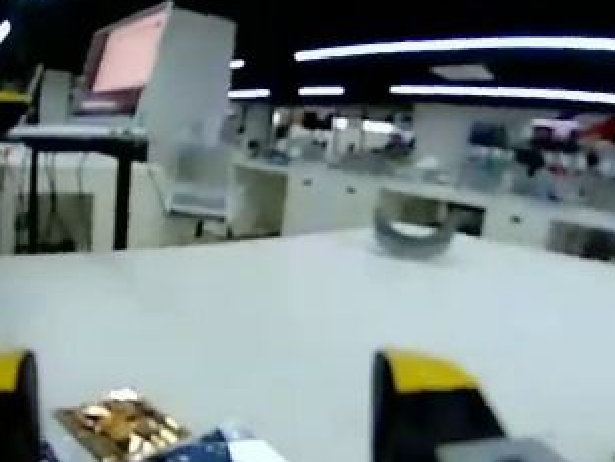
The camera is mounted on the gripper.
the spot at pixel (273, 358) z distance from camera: 360 millimetres
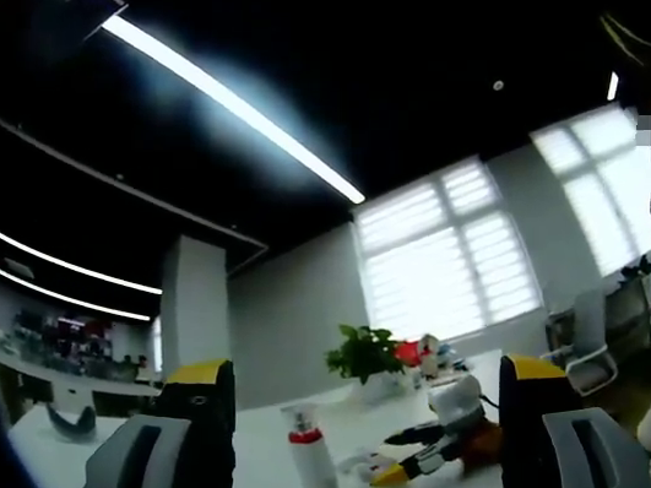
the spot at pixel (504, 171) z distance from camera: 2138 millimetres
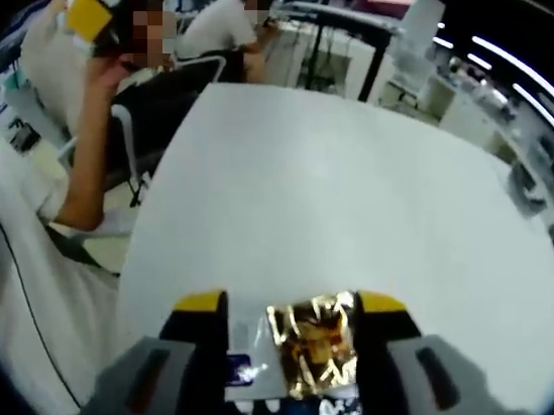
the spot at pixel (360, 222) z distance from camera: 179 millimetres
